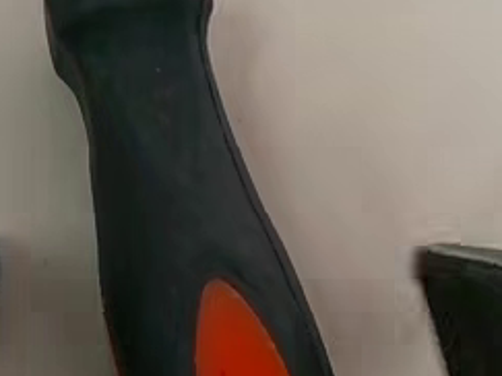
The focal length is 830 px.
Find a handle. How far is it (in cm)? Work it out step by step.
Position in the image: (226, 374)
Edge pixels: (100, 274), (270, 225)
Apparent span = sqrt((270 - 100)**2 + (274 - 225)**2) = 177 px
True span ~ 2.0 cm
Depth = focal length * true span / apparent span = 830 * 2.0 / 177 = 9.4 cm
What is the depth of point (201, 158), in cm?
9.4
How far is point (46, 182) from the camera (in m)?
0.110
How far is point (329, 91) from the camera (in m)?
0.112
